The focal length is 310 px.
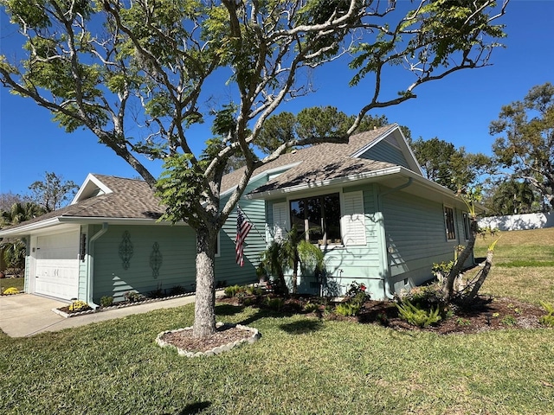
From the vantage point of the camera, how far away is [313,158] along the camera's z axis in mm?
12367

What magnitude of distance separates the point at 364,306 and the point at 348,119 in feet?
62.8

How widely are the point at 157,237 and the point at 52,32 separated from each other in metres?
6.37

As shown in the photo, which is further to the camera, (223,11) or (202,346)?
(223,11)

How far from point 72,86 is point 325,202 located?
7.51 m

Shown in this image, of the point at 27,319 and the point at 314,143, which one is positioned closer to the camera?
the point at 314,143

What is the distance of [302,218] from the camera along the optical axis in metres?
10.1

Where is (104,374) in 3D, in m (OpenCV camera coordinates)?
(-2.44, 2.37, 4.43)

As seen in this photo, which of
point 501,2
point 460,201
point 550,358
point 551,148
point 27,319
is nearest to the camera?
point 550,358

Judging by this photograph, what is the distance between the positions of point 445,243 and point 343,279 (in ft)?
23.4

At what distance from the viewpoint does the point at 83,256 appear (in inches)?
383

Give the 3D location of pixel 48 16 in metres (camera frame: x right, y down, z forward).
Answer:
(-5.19, -4.32, 7.11)

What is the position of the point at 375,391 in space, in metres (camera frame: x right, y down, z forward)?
(1.14, 2.13, 3.63)

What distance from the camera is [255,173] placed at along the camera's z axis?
48.3ft

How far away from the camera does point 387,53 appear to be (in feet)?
21.3

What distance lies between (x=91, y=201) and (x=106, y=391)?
8382mm

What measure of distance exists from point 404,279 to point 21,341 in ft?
31.3

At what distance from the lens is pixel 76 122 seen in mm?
8445

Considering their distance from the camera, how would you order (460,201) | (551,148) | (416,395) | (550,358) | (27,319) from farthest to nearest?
1. (551,148)
2. (460,201)
3. (27,319)
4. (550,358)
5. (416,395)

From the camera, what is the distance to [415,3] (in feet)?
20.5

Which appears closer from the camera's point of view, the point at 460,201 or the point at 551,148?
the point at 460,201

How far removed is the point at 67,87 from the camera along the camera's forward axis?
7996mm

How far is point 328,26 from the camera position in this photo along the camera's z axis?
212 inches
